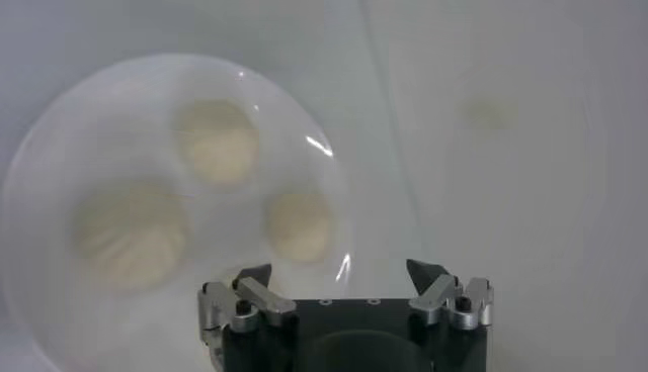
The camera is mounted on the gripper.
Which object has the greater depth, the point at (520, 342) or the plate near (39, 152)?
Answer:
the point at (520, 342)
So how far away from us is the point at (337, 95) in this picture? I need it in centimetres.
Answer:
47.0 cm
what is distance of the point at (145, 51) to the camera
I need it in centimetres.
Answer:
30.8 cm
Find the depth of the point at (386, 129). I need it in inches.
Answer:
20.9 in
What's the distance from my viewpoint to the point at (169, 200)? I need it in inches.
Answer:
11.6 in
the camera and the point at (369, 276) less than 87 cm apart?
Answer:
yes
